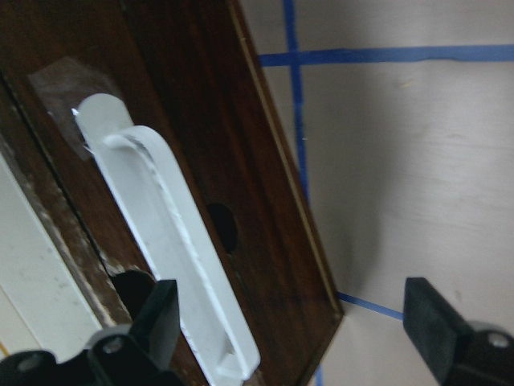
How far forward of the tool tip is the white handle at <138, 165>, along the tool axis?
Moving straight along its axis, the tool tip reaches the level of the white handle at <138, 165> after 5.0 cm.
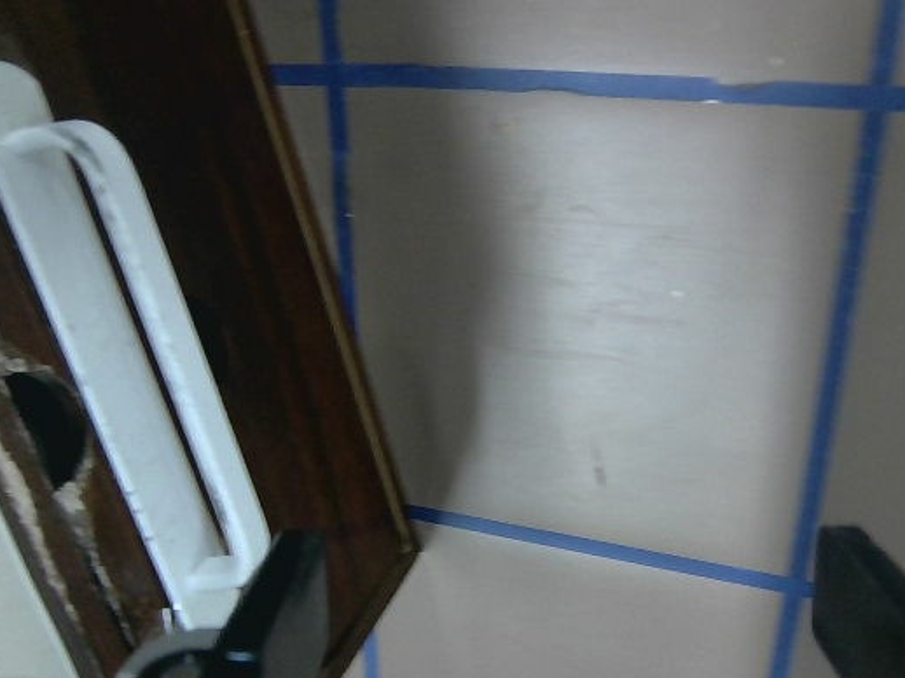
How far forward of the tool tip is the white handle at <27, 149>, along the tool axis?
Moving straight along its axis, the tool tip reaches the level of the white handle at <27, 149> after 10.2 cm.
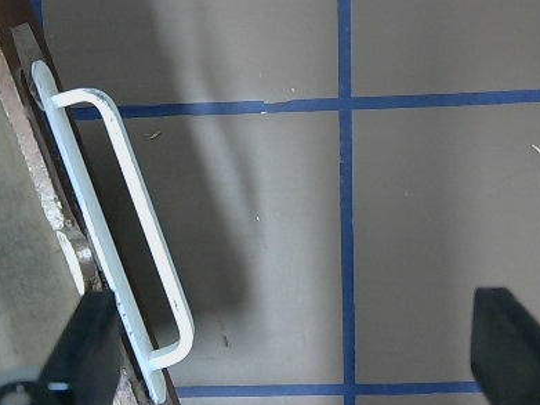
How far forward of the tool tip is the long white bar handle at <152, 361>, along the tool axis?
Moving straight along its axis, the tool tip reaches the level of the long white bar handle at <152, 361> after 19.4 cm.
